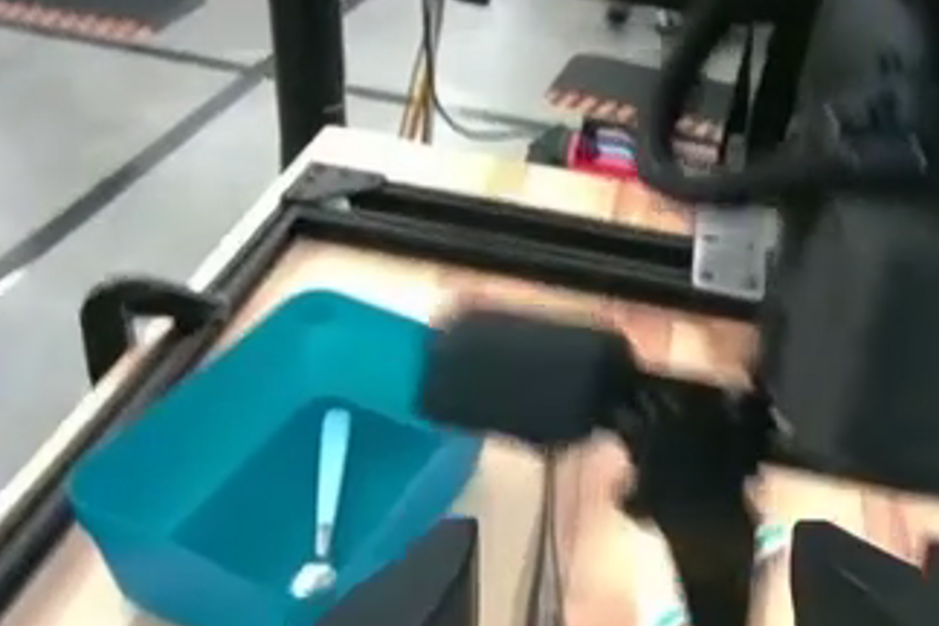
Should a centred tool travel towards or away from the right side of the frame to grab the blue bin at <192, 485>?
Away from.

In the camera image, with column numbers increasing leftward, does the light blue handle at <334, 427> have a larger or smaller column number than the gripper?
Larger.

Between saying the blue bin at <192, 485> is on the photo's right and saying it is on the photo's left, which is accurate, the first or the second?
The second.

